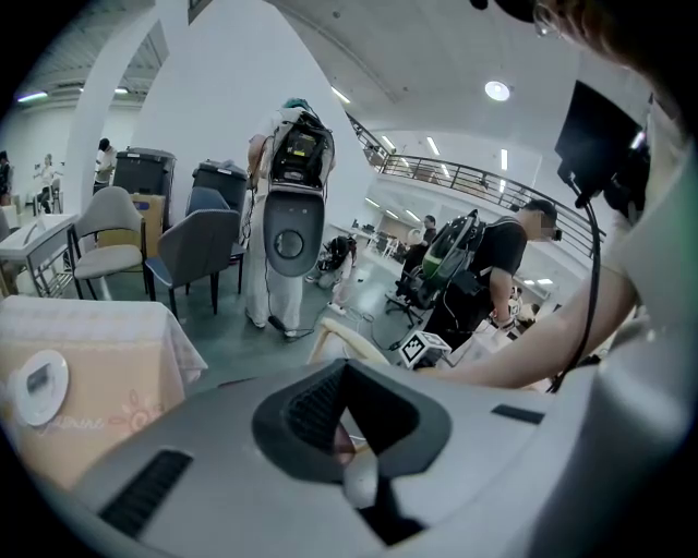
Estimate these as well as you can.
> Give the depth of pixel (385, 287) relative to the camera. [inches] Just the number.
131.7
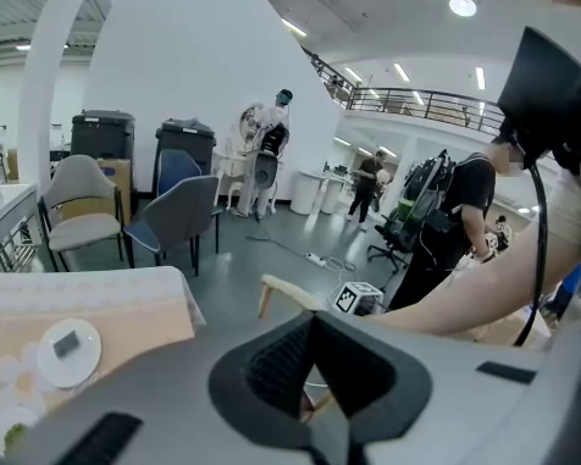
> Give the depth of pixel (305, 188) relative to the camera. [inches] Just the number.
124.6
